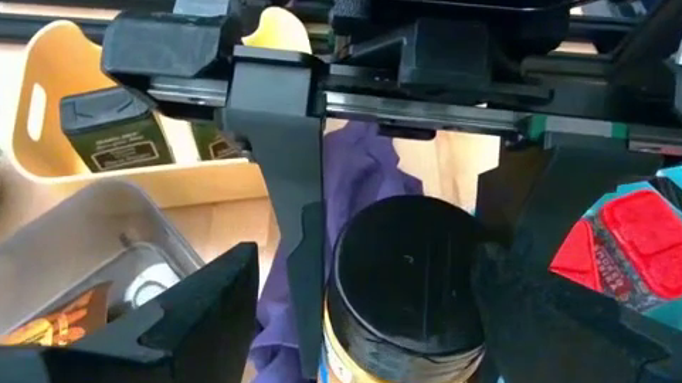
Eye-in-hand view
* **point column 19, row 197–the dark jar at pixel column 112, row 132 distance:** 11.8 centimeters
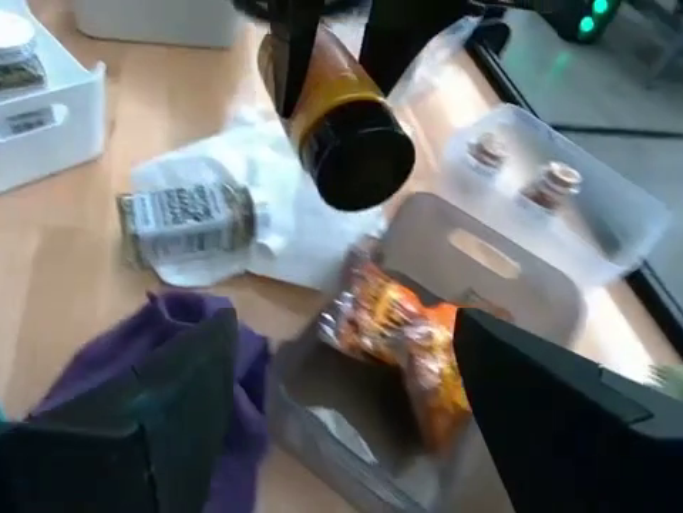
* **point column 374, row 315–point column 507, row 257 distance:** 11.6 centimeters
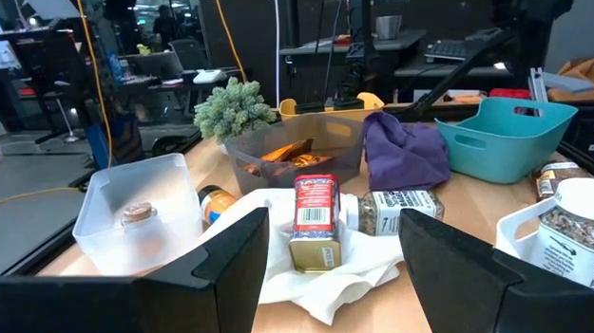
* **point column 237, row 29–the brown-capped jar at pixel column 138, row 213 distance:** 253.6 centimeters
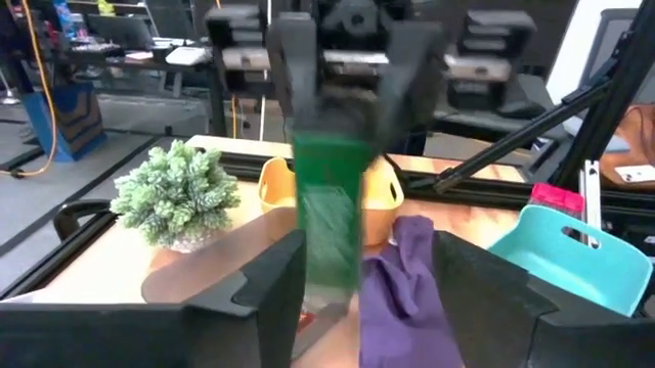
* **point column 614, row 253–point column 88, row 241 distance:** 70.6 centimeters
